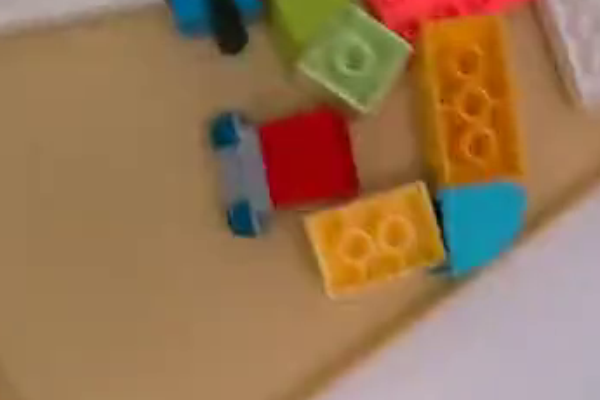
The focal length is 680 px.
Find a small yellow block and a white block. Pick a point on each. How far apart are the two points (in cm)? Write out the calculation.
Small yellow block: pixel (373, 242), depth ≈ 26.0 cm
White block: pixel (595, 23), depth ≈ 27.5 cm
Offset across the image ≈ 13.1 cm
Depth offset = 27.5 - 26.0 = 1.5 cm
Total distance = √(offset across the image² + depth offset²) = √(13.1² + 1.5²) = 13.2 cm
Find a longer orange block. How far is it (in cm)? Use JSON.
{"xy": [470, 101], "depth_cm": 26.4}
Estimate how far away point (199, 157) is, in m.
0.279
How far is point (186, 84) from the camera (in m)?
0.279
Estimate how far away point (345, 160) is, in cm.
25.6
